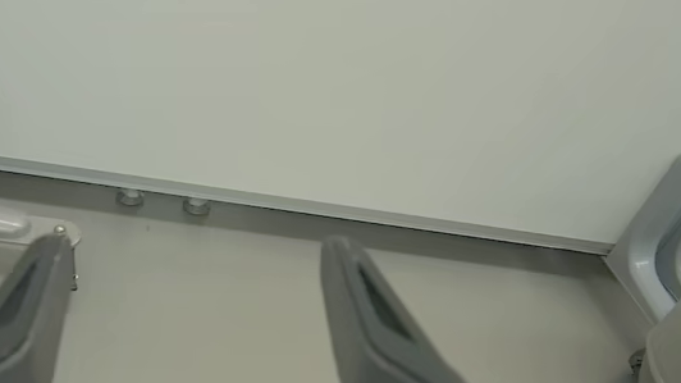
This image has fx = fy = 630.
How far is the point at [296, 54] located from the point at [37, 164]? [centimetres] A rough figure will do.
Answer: 33
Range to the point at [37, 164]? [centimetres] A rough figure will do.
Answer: 70
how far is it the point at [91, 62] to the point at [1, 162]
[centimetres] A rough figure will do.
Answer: 18
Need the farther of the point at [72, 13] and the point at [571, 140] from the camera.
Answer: point at [571, 140]
